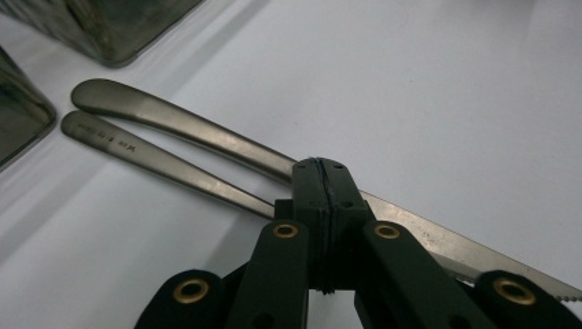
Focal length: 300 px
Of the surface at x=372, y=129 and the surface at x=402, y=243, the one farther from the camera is the surface at x=372, y=129.
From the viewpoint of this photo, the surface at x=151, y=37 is 0.156 m away.
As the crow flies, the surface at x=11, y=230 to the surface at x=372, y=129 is 0.155 m.
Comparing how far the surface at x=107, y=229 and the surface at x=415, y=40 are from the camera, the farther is the surface at x=415, y=40.
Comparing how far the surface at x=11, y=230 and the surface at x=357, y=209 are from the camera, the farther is the surface at x=11, y=230.
